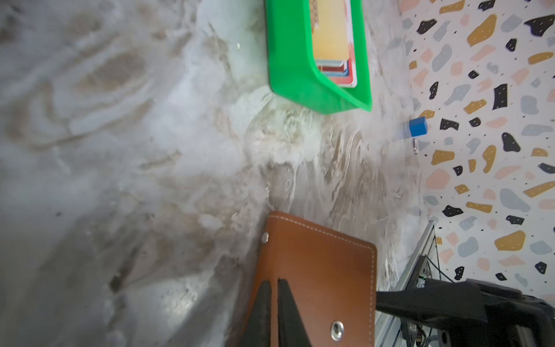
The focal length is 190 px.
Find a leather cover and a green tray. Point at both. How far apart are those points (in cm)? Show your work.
Leather cover: at (324, 262), depth ≈ 11.7 cm
Green tray: at (297, 81), depth ≈ 12.1 cm
Difference across the image ≈ 10.5 cm
Depth difference = 12.1 - 11.7 = 0.4 cm
Straight-line distance = √(difference across the image² + depth difference²) = √(10.5² + 0.4²) = 10.5 cm
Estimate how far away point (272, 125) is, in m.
0.139
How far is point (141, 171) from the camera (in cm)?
8.2
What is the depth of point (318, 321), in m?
0.107
